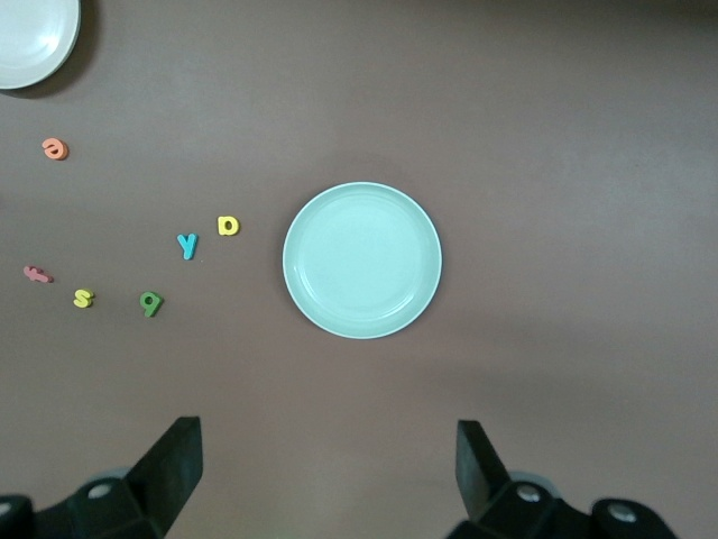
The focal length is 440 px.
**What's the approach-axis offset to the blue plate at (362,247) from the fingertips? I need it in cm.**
40.3

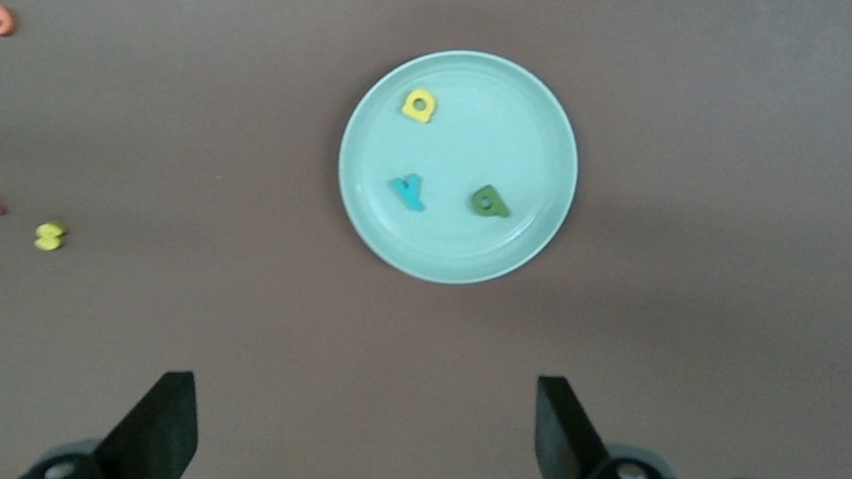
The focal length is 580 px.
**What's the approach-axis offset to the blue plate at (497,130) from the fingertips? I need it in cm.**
34.1

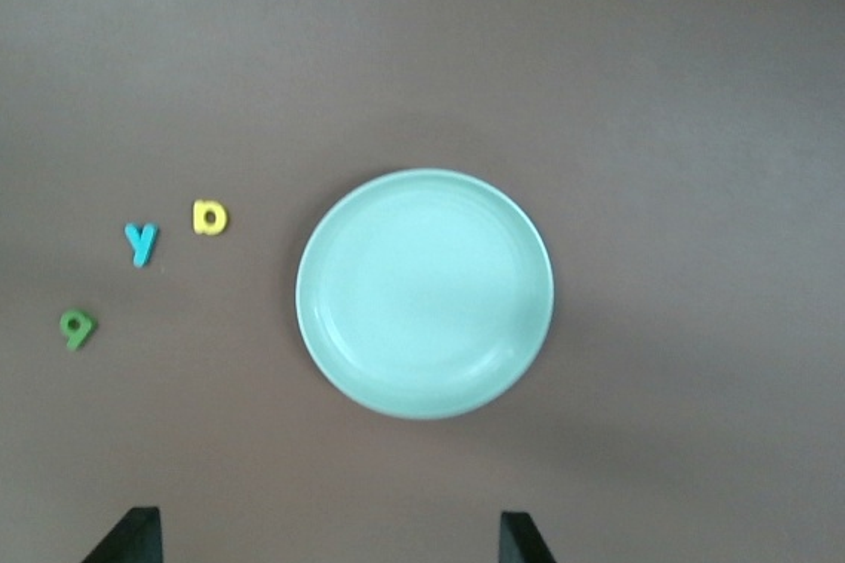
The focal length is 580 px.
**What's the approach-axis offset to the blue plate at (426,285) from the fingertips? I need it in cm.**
30.4

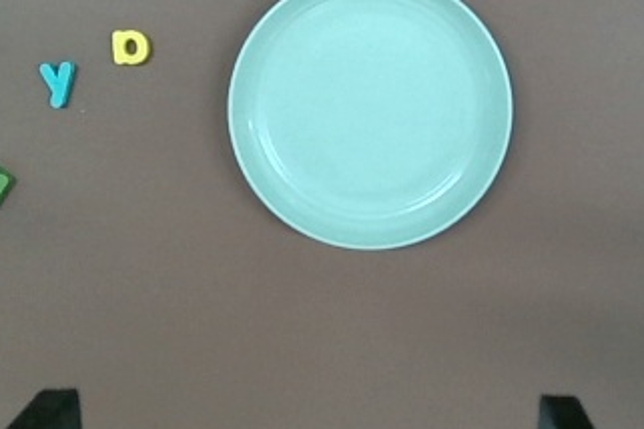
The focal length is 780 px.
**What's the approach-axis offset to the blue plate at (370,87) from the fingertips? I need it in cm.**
40.3

